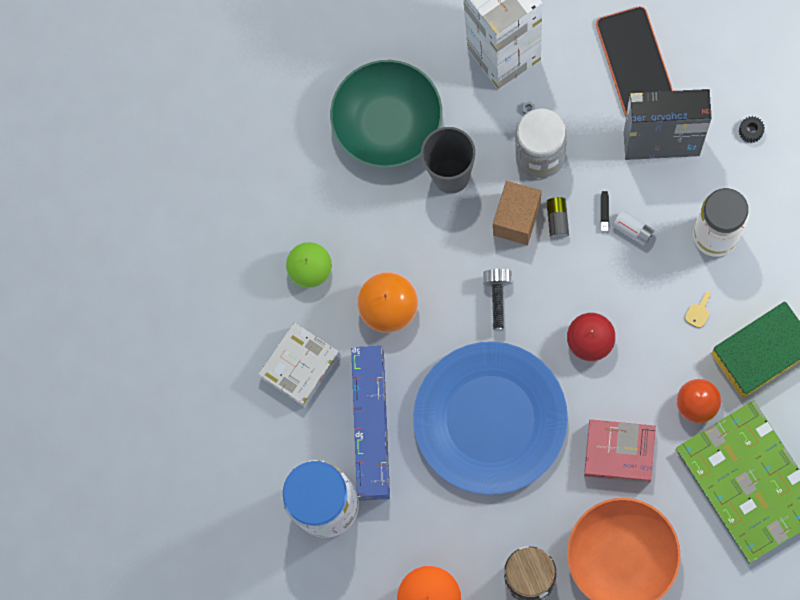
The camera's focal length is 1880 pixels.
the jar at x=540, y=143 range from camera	2.41 metres
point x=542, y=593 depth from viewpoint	2.28 metres
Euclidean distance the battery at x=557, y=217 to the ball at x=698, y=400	0.31 metres
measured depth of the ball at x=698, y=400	2.38 metres
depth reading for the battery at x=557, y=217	2.47 metres
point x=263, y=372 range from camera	2.45 metres
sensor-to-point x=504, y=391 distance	2.45 metres
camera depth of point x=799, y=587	2.38 metres
